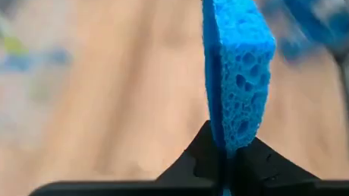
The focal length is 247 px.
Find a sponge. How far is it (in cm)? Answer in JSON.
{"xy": [236, 58], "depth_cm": 6.4}
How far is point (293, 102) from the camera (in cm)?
52.0
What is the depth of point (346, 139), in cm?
50.7
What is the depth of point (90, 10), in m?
0.522
